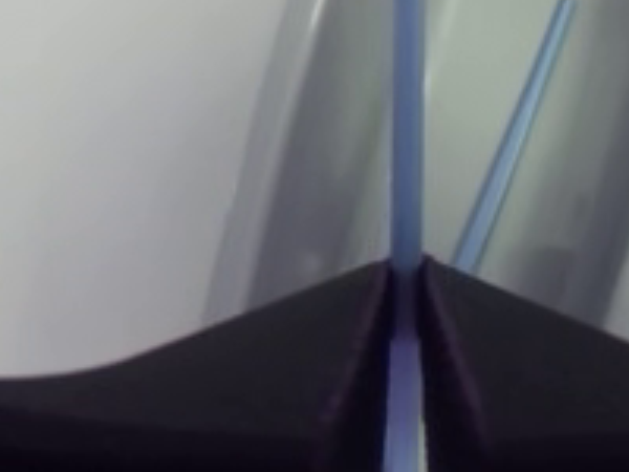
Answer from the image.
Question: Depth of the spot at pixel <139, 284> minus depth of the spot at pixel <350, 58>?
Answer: 2.7 in.

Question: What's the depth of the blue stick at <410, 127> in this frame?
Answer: 3.9 in.

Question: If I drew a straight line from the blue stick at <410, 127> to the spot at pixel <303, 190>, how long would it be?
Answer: 2.6 in.

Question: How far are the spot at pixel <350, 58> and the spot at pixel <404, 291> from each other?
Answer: 3.2 in.

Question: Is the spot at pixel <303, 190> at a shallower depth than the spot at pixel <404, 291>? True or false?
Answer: False.

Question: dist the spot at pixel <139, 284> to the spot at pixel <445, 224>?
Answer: 4.0 in.

